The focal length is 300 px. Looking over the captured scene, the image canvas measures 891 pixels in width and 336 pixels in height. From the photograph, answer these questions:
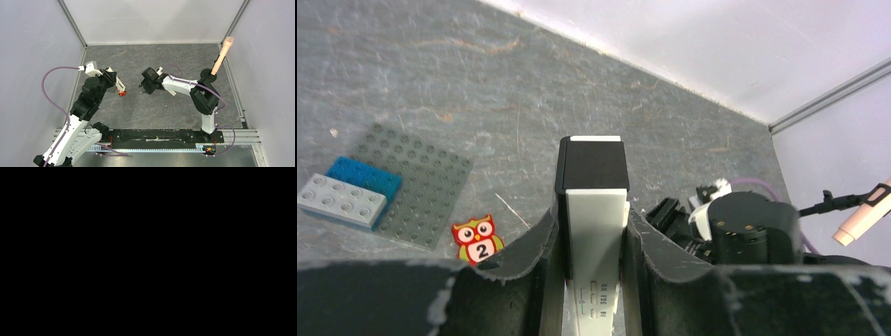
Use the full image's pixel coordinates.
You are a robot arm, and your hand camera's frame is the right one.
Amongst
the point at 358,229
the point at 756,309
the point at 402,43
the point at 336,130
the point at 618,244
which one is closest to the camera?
the point at 756,309

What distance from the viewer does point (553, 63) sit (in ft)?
1.911

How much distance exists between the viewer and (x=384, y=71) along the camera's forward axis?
417 millimetres

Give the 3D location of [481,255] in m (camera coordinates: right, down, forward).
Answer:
(-0.143, 0.106, 0.366)

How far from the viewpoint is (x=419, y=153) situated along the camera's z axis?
1.272ft

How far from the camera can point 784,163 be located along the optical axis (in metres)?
0.888

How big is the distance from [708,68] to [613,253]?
2.476 ft

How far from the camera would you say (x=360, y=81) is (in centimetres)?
39.6

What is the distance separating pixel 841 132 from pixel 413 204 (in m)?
0.984

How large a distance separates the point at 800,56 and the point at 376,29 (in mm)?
862

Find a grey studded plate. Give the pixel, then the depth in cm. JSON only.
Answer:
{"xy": [416, 185], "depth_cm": 37.1}

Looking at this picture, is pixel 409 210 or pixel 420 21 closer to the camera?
pixel 409 210

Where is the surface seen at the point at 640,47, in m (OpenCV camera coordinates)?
(0.097, -0.279, 0.694)

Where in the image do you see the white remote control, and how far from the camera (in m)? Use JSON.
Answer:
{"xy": [594, 232], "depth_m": 0.102}

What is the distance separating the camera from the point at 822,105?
84.2 centimetres

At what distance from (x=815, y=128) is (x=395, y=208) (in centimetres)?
101.0

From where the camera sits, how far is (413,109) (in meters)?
0.415

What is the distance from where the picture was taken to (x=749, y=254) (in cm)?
24.6

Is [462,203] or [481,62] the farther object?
[481,62]
